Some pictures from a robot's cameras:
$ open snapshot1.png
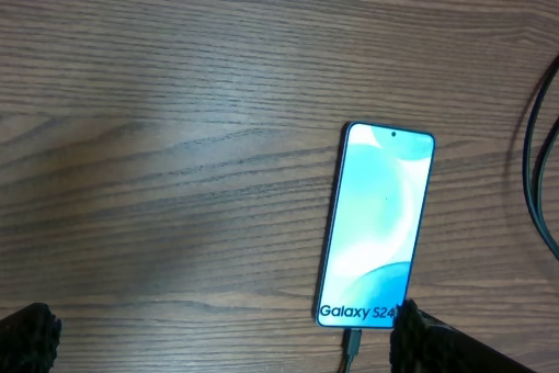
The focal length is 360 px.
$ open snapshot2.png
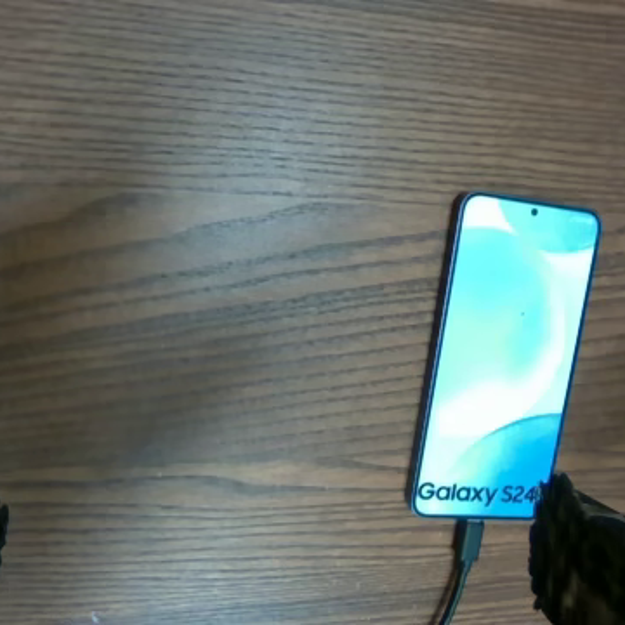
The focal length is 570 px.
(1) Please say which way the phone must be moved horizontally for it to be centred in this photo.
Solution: left
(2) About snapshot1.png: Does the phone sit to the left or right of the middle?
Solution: right
